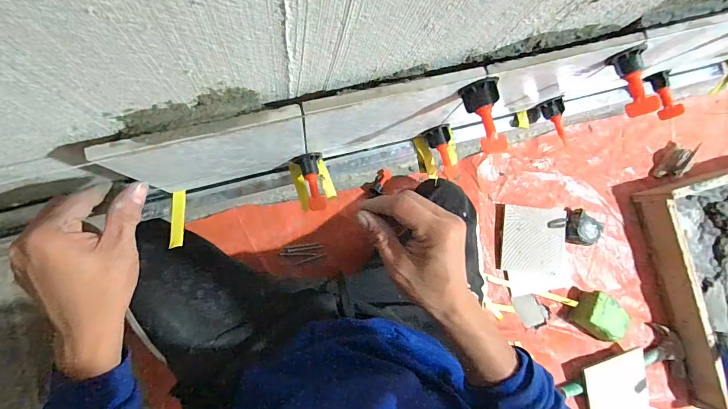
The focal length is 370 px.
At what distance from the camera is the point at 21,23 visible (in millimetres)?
146

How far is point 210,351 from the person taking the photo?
0.501 m

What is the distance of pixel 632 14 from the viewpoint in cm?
31.2

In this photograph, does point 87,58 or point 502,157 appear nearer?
point 87,58

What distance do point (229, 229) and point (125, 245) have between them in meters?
0.499

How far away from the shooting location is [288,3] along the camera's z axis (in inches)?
7.02

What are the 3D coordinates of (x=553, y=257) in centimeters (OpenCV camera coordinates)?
(44.3, 12.4, 86.2)

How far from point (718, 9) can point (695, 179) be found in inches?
26.73

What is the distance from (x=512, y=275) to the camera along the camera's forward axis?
841mm

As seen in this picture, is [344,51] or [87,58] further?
[344,51]

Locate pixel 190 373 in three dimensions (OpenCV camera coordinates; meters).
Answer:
(-0.228, 0.224, 0.486)

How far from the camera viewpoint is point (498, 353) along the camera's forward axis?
1.087 feet

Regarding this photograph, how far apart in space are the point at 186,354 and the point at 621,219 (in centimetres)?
98.1

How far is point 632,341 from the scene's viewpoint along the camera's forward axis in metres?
0.873

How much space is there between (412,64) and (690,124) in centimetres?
104.0

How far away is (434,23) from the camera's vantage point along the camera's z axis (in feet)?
0.783

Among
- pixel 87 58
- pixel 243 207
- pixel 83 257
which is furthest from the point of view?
pixel 243 207

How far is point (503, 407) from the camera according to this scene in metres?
0.333

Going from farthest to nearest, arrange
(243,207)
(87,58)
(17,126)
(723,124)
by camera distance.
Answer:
(723,124) → (243,207) → (17,126) → (87,58)

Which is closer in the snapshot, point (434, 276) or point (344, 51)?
point (344, 51)

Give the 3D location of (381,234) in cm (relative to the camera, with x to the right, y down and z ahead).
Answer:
(1.5, 2.6, 31.7)

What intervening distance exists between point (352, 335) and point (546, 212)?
0.583 metres

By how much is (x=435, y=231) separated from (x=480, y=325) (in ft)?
0.353
